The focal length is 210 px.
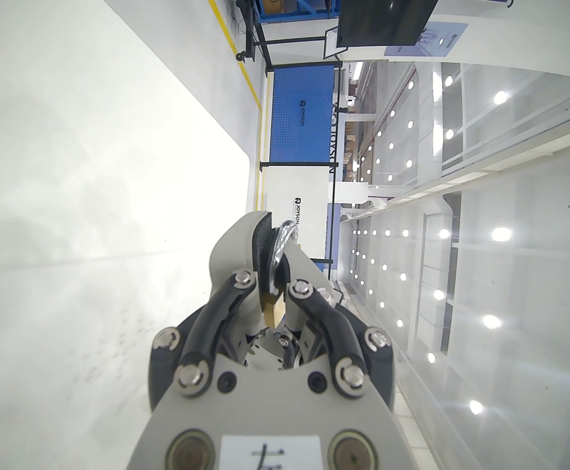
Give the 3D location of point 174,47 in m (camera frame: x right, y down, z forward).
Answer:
(-0.631, -1.149, 1.231)

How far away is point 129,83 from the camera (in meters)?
0.239

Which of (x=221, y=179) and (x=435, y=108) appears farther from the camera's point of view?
(x=435, y=108)

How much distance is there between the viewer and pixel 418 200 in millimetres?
6437

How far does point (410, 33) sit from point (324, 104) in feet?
4.358

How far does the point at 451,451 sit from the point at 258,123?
28.885ft

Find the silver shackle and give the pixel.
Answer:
[282, 241]

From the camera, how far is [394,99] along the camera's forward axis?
711.0cm

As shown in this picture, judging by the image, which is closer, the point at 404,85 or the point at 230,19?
the point at 230,19

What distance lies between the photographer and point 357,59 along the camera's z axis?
2.820 metres

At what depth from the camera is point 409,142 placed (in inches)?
266.97

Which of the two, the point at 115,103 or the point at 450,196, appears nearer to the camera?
the point at 115,103

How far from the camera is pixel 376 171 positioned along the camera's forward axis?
26.489 feet

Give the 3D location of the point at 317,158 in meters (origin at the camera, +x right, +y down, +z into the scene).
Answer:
(0.596, -1.122, 3.123)

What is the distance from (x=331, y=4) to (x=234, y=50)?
114.8 cm

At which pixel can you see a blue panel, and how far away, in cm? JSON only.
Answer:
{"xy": [303, 116], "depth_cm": 309.4}

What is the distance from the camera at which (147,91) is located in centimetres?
26.7

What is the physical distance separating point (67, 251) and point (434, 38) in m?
3.684

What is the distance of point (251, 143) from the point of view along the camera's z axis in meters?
2.787
